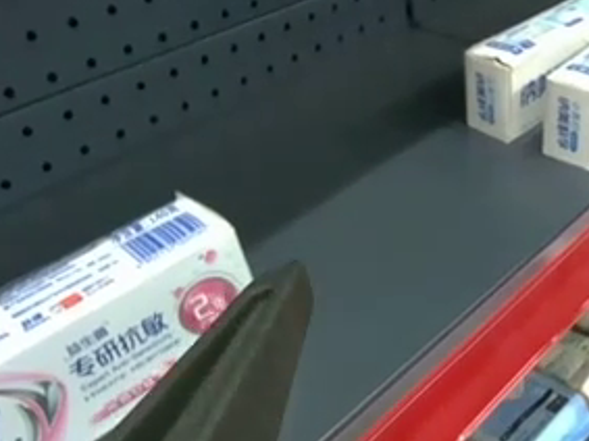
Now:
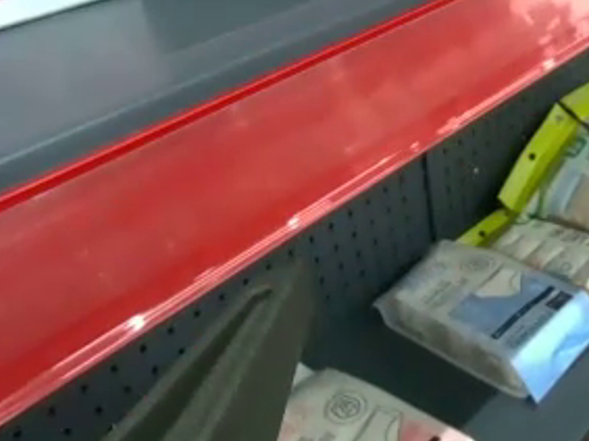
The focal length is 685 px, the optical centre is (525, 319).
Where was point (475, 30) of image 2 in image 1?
[498, 351]
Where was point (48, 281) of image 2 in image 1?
out of view
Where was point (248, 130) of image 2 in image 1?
out of view
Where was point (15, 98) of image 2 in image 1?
out of view
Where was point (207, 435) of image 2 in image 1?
on the gripper
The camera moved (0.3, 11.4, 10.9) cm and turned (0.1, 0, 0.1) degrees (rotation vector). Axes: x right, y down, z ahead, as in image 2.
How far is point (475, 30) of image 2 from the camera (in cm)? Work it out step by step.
Same point in image 1: (498, 351)
Lens distortion: small
Corrected for the turn = (498, 351) rotated by (-0.1, 0, -0.1) degrees = (498, 352)
Parallax in y = 352 − 30 = 322 px
Pixels from centre = 352 − 319 = 33 px
Depth = (focal length × move down − pixels from centre × move ahead) / parallax = (685 × 11.4 − 33 × 10.9) / 322 = (7809 − 359.7) / 322 = 7449.3 / 322 = 23.1 cm
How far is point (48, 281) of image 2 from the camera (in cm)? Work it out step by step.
Same point in image 1: out of view, so can't triangulate
Depth by eye ≈ 14.9 cm
